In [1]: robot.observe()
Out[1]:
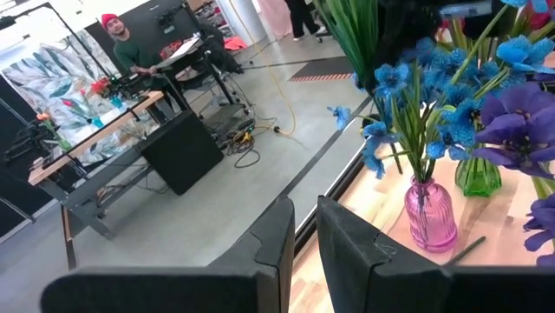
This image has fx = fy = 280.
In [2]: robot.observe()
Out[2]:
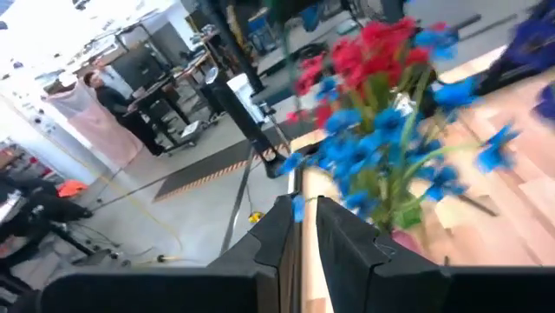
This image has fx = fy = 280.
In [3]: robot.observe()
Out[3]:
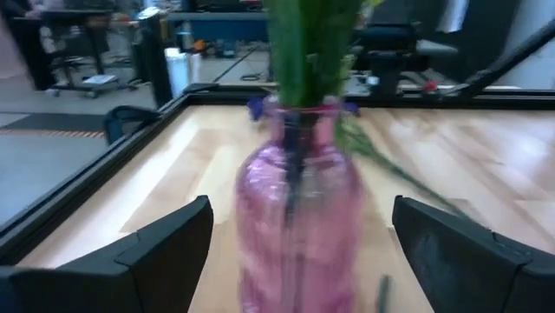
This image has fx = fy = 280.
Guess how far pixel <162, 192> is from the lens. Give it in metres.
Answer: 0.27
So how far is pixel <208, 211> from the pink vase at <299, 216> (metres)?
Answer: 0.04
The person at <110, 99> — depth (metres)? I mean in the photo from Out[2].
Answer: 3.73
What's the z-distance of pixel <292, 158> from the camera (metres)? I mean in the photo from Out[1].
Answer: 2.35
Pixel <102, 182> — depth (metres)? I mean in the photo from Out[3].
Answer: 0.28
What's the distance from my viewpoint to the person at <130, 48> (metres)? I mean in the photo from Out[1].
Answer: 2.72
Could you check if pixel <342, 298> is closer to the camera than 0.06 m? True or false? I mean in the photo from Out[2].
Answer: False
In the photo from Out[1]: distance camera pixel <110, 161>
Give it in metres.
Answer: 2.55
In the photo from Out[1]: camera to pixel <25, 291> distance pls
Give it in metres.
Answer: 2.55
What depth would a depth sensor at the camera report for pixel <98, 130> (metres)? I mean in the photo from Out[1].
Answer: 2.33
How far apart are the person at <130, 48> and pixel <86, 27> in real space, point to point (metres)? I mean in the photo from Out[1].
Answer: 1.10
